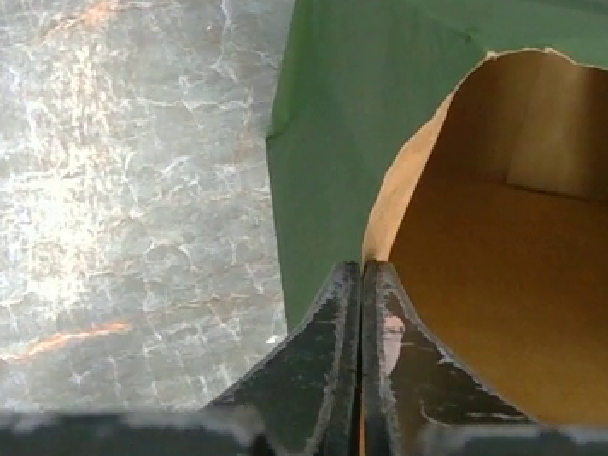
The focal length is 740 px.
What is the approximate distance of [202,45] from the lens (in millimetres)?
379

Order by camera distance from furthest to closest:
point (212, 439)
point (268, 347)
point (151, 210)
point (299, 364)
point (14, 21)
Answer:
1. point (268, 347)
2. point (151, 210)
3. point (14, 21)
4. point (299, 364)
5. point (212, 439)

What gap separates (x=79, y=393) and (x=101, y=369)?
0.02 m

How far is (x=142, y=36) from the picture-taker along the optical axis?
14.75 inches

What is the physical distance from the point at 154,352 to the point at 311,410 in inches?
14.26

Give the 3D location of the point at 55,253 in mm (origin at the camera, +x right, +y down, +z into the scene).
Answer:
(-130, 13, 405)

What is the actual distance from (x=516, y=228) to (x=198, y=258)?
0.17 metres

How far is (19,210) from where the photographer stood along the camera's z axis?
15.57 inches

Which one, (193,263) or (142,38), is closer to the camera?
(142,38)

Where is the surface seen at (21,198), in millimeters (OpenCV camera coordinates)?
(-144, -16, 393)

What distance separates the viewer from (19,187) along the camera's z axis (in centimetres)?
39.2

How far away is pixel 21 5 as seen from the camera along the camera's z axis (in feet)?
1.20

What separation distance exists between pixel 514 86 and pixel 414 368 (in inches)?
12.03

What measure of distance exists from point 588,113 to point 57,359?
1.029 ft

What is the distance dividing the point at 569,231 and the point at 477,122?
0.08 meters

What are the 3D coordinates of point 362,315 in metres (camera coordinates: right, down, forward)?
(0.009, 0.013, 0.116)

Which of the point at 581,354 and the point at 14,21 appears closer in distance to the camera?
the point at 581,354

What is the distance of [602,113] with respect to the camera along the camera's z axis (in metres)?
0.36

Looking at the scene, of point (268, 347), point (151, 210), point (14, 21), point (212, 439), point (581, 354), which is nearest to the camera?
point (212, 439)

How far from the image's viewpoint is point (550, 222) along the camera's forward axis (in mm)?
347

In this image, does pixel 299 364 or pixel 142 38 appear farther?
pixel 142 38

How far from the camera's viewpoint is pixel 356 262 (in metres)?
0.15

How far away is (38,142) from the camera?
0.39 metres
